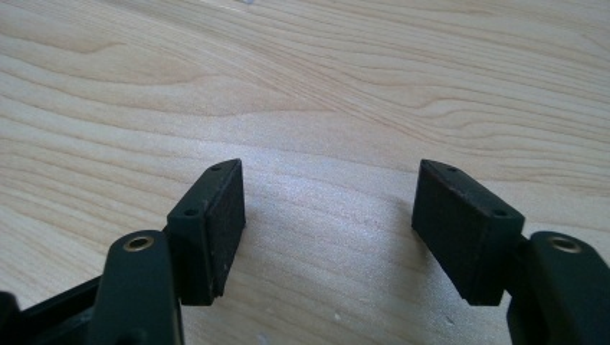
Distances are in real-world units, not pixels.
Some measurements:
distance from pixel (281, 36) to pixel (248, 199): 87 mm
more remote of pixel (344, 137) and pixel (281, 36): pixel (281, 36)
pixel (351, 48) range from camera: 147 mm
